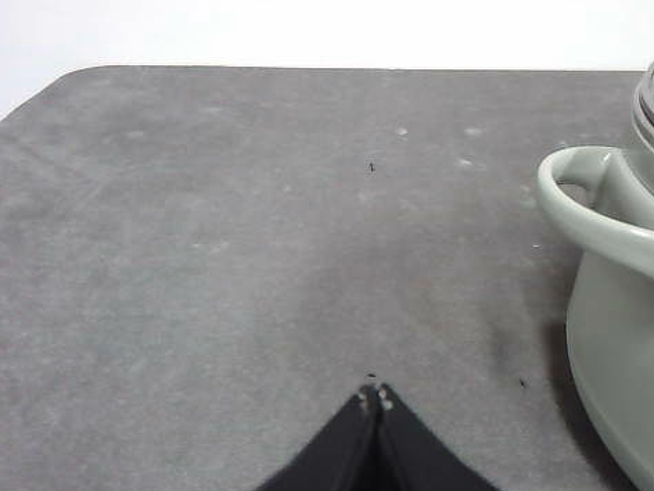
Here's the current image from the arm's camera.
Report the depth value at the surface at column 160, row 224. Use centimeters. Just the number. 44.1
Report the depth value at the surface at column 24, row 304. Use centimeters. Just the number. 36.5
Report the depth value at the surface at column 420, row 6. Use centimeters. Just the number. 71.5
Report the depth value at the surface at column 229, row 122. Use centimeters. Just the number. 60.4
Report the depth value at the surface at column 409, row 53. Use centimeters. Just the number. 74.0
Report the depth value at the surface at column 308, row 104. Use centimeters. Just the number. 64.2
